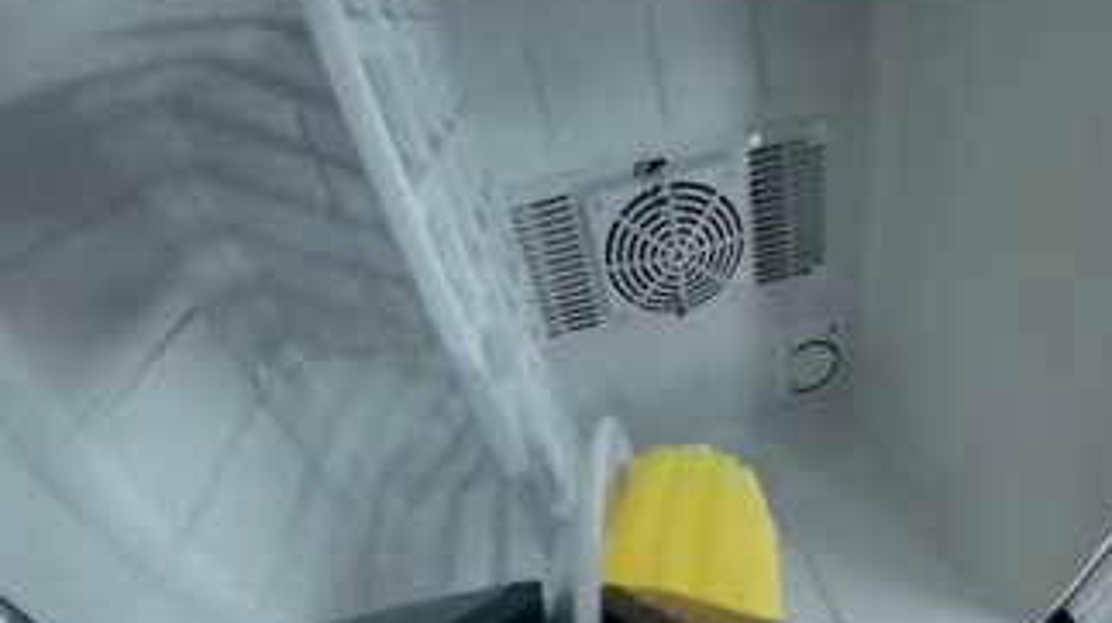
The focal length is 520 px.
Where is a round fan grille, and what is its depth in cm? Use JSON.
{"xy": [673, 246], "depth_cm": 28.2}
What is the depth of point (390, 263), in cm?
28.1
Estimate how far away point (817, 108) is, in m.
0.255
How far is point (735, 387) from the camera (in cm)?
36.0
